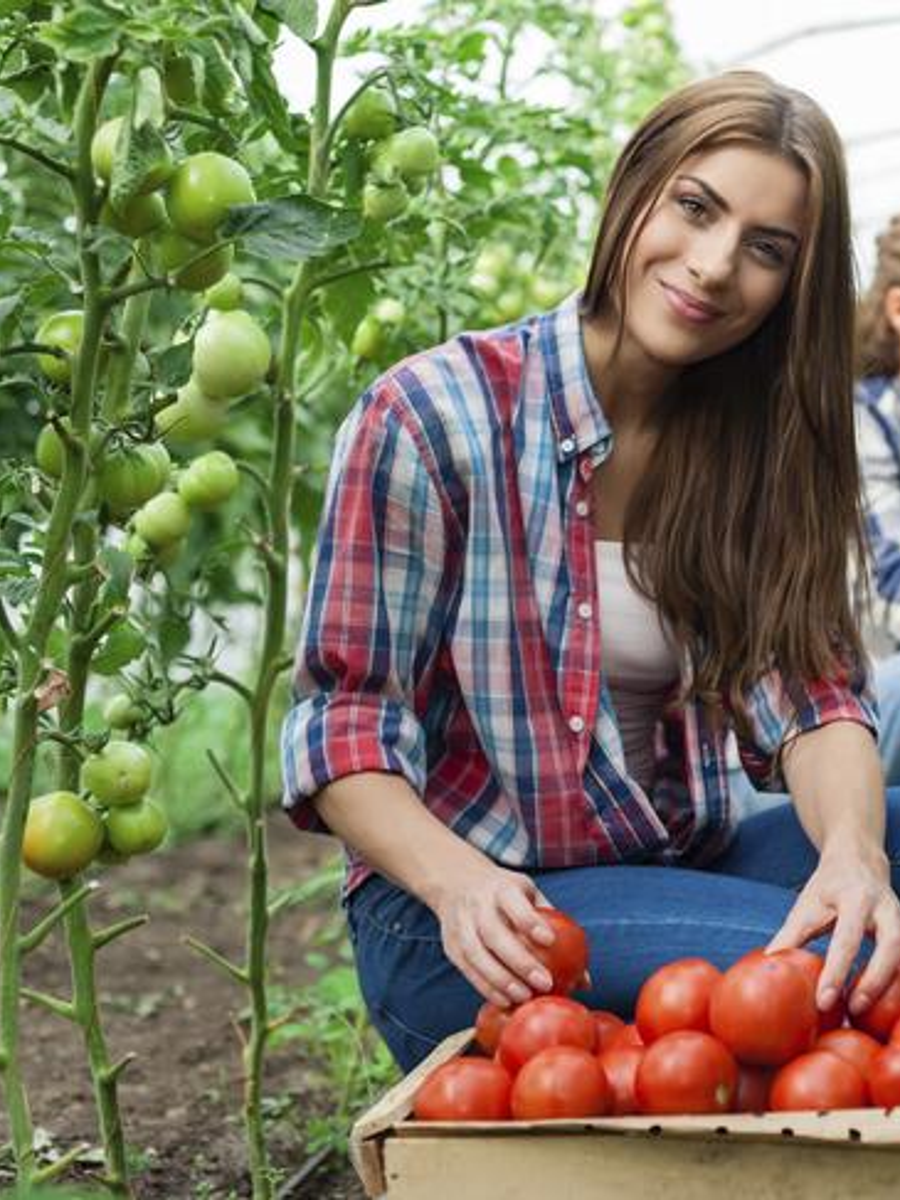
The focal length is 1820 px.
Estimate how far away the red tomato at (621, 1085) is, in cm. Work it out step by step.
Opposite edges: (620, 1047), (620, 1116)
True size ≈ 5.1 cm
Size in pixels = 1116 − 1047 = 69 px
Distance from the camera = focal length × true size ÷ size in pixels = 1820 × 5.1 ÷ 69 = 134.5 cm
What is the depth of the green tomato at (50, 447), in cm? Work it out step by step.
Opposite edges: (49, 423), (49, 477)
True size ≈ 4.3 cm
Size in pixels = 477 − 423 = 54 px
Distance from the camera = focal length × true size ÷ size in pixels = 1820 × 4.3 ÷ 54 = 144.9 cm
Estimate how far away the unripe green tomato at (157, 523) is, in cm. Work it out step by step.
Opposite edges: (140, 540), (185, 501)
True size ≈ 5.2 cm
Size in pixels = √((185 − 140)² + (540 − 501)²) = 60 px
Distance from the camera = focal length × true size ÷ size in pixels = 1820 × 5.2 ÷ 60 = 157.7 cm
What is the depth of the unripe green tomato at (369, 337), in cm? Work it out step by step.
Opposite edges: (379, 317), (357, 360)
True size ≈ 5.2 cm
Size in pixels = √((379 − 357)² + (360 − 317)²) = 48 px
Distance from the camera = focal length × true size ÷ size in pixels = 1820 × 5.2 ÷ 48 = 197.2 cm
